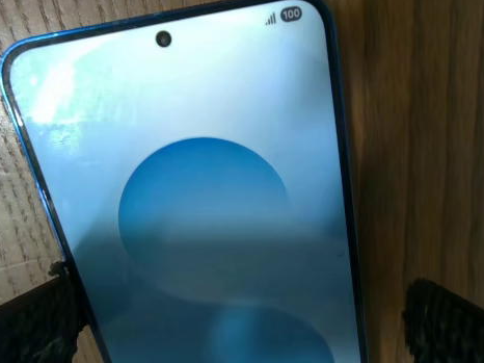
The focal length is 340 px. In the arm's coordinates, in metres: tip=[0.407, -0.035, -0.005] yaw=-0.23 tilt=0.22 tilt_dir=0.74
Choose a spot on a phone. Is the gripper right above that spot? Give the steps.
Phone: at (177, 107)
Going straight down, the gripper lands at: (244, 296)
Gap right in the image: about -0.016 m
Gap up in the image: about 0.053 m
Image right, in the arm's axes = (cos(yaw), sin(yaw)) = (cos(-0.23), sin(-0.23)) = (0.974, -0.228)
Image up, in the arm's axes = (-sin(yaw), cos(yaw)) = (0.228, 0.974)
Move = gap right * image right + gap up * image up = -0.016 * (0.974, -0.228) + 0.053 * (0.228, 0.974) = (-0.004, 0.055) m
Goal = tip + move = (0.407, -0.035) + (-0.004, 0.055) = (0.403, 0.020) m
Length of the move = sqrt((-0.004)^2 + 0.055^2) = 0.055 m
Lined up (within 0.02 m)? 0.055 >= 0.02, so no
